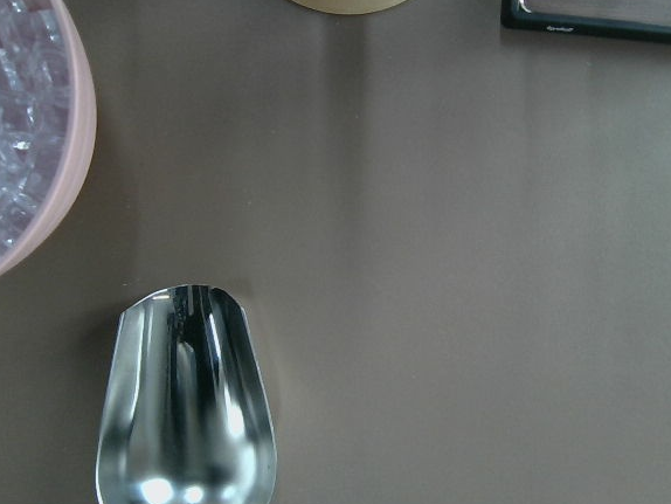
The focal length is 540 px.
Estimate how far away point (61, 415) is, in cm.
32.0
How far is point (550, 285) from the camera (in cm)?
33.4
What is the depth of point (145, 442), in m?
0.294
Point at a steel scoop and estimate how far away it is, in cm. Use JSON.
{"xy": [187, 454], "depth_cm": 29.8}
